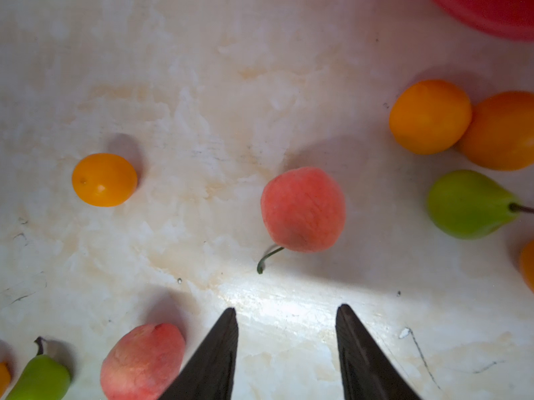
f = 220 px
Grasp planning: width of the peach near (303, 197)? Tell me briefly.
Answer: About 3.9 cm.
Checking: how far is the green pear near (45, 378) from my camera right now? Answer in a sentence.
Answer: Its depth is about 15.7 cm.
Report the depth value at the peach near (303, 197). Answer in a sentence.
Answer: Its depth is about 9.7 cm.
